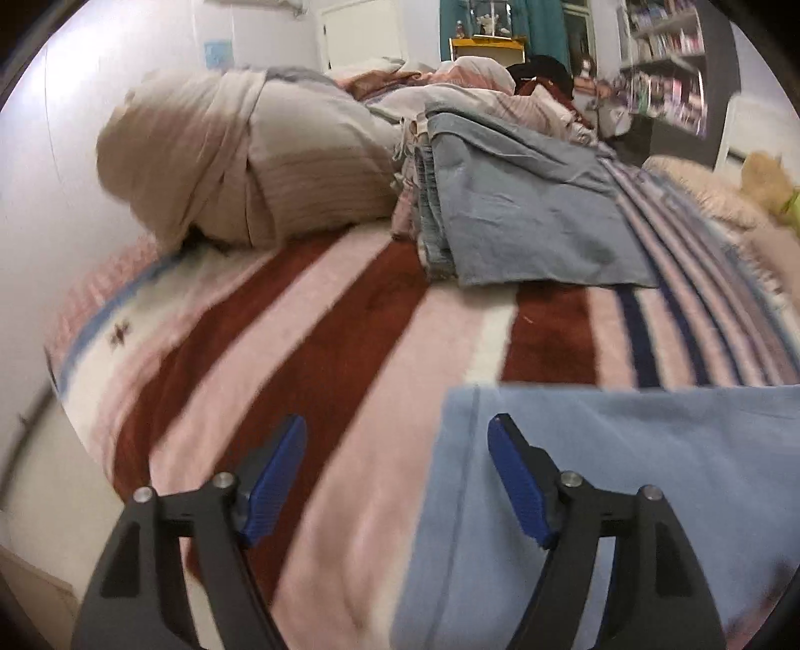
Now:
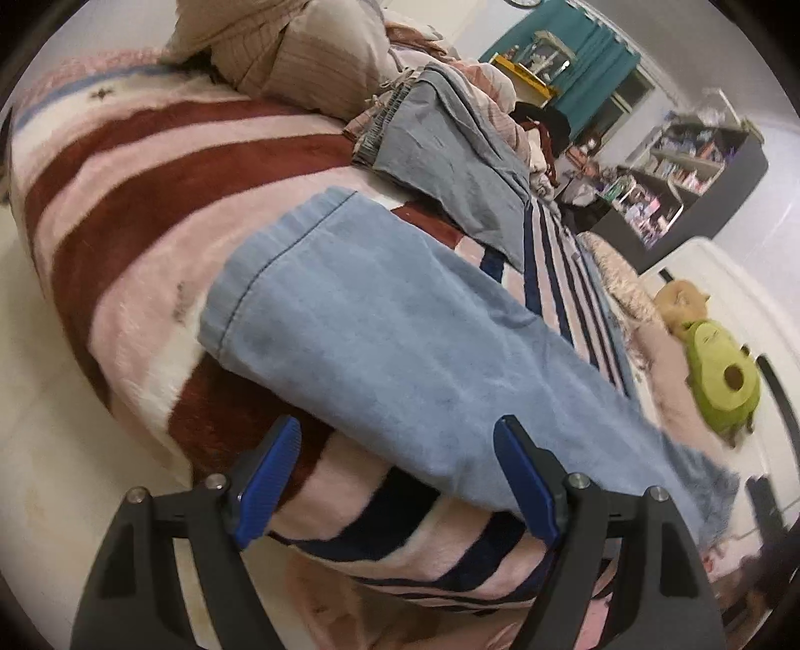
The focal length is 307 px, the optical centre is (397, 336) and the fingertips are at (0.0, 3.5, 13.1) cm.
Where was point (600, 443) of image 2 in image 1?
out of view
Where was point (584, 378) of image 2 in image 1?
[760, 408]
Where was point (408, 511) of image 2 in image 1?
out of view
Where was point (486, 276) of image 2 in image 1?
[654, 392]
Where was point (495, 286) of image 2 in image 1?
[667, 399]
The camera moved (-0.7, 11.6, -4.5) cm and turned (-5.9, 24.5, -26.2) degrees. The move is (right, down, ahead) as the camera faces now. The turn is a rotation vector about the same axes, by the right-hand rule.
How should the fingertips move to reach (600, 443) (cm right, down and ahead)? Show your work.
Match in image 1: out of view, so can't triangulate
Depth by eye ≈ 20.2 cm
Right of the camera ≈ 16.8 cm
Down from the camera ≈ 8.9 cm
Offset = (right, down, depth) − fingertips = (16.8, 8.9, 20.2) − (0.0, 3.5, 13.1) = (16.8, 5.4, 7.1) cm
If I closed now, would that point be between the fingertips? no
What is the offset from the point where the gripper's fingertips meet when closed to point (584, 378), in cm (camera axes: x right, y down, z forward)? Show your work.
Match in image 1: (760, 408)
Lens distortion: too large to triangulate
Depth by eye ≈ 25.3 cm
Right of the camera ≈ 17.9 cm
Down from the camera ≈ 4.0 cm
Offset = (right, down, depth) − fingertips = (17.9, 4.0, 25.3) − (0.0, 3.5, 13.1) = (17.9, 0.5, 12.2) cm
If I closed now, would that point be between the fingertips? no
